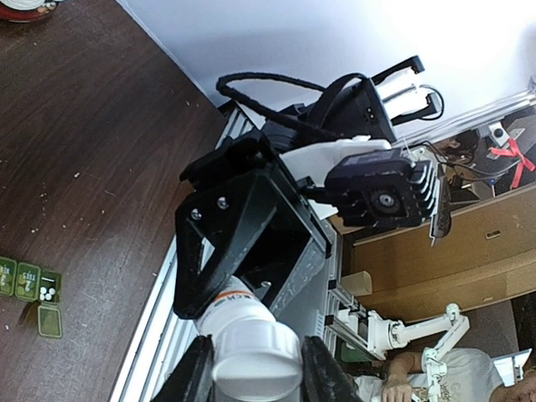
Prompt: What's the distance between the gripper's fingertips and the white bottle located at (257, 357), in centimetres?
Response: 1.6 cm.

